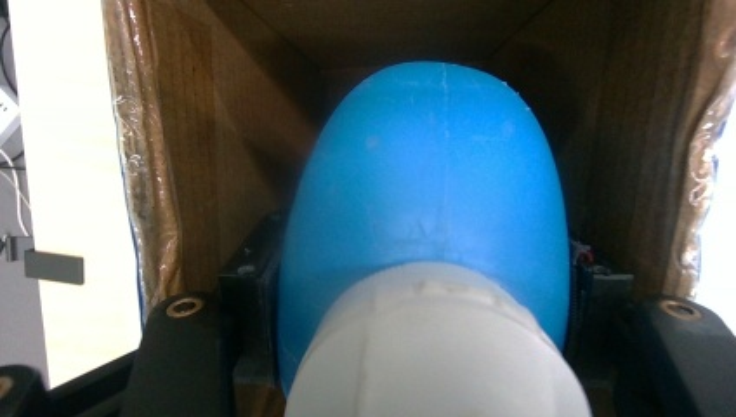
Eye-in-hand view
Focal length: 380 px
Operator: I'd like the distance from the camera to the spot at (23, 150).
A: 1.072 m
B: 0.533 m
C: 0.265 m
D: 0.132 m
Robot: C: 0.265 m
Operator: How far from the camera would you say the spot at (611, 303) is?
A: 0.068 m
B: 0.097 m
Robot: A: 0.068 m
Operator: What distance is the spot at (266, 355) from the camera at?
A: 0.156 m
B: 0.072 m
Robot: B: 0.072 m
